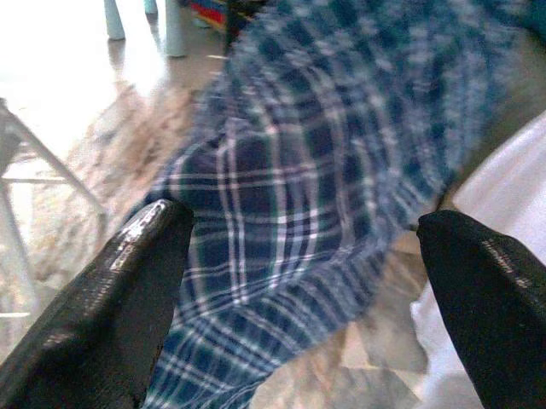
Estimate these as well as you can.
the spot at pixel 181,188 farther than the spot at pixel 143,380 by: 3.7 cm
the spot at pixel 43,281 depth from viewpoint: 80.2 cm
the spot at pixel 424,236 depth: 9.9 cm
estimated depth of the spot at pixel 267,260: 13.3 cm
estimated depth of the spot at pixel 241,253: 12.5 cm
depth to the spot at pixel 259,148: 11.8 cm
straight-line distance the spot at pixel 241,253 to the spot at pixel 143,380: 5.9 cm
